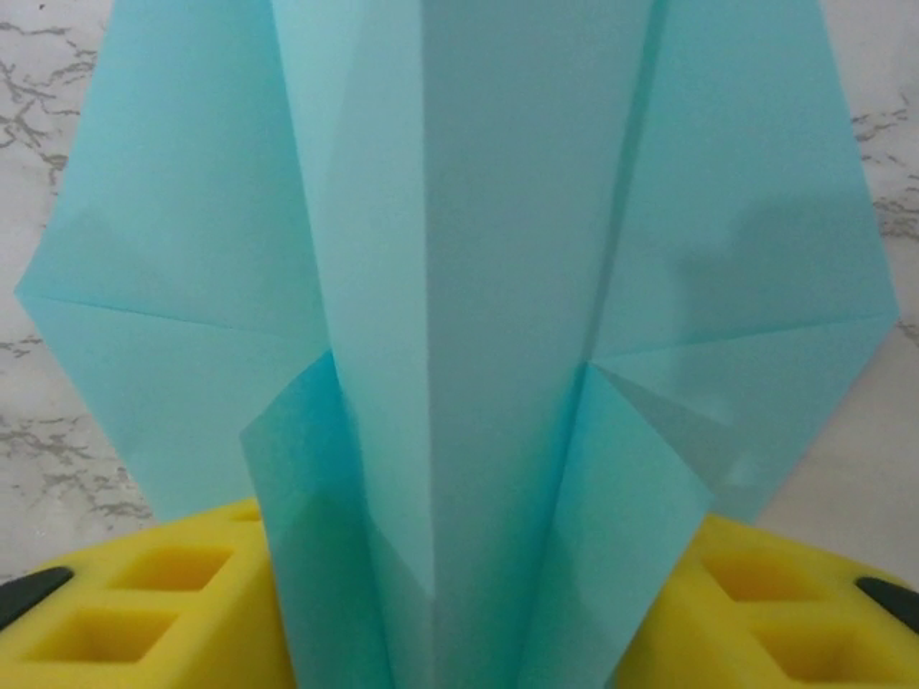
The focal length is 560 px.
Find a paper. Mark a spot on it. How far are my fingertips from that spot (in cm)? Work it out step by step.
Where the fingertips would meet: at (463, 517), depth ~ 9.5 cm
Paper: at (626, 200), depth ~ 9.7 cm
Ahead = object depth - fingertip depth = 9.7 - 9.5 = 0.2 cm
Right of the fingertips ~ 2.8 cm
Down from the fingertips ~ -5.4 cm
Straight-line distance = sqrt(ahead**2 + right**2 + down**2) = sqrt(0.2**2 + 2.8**2 + (-5.4)**2) = 6.1 cm
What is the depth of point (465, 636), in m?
0.08
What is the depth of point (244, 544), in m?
0.07
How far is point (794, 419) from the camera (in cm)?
9.3
